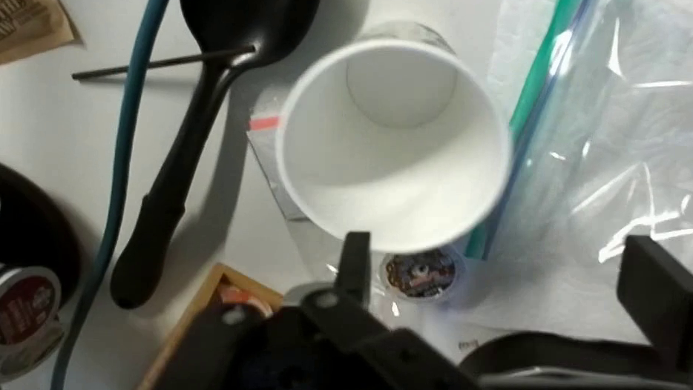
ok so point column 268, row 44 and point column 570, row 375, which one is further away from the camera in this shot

point column 570, row 375

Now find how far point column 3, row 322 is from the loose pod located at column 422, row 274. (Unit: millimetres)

227 mm

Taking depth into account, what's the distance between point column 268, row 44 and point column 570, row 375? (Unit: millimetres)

281 mm

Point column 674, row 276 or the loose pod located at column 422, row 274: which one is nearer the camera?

point column 674, row 276

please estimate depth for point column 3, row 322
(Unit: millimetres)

307 mm

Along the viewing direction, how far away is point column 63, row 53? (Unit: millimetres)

321 mm

